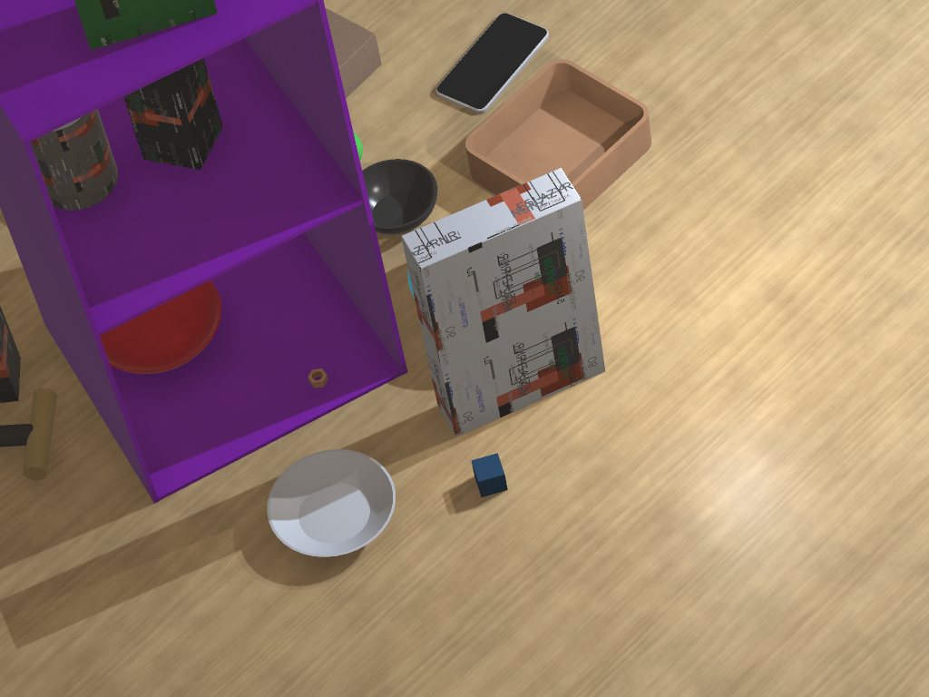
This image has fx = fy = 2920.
The camera is separated from the block at (x=489, y=475) by 3.19 metres.
The z-distance from the camera to the box at (x=506, y=301) is 3.12 metres.
Along the camera's viewing axis, the surface at (x=11, y=514) is 3.27 metres out.
The phone at (x=492, y=63) lies at roughly 3.59 metres from the camera.
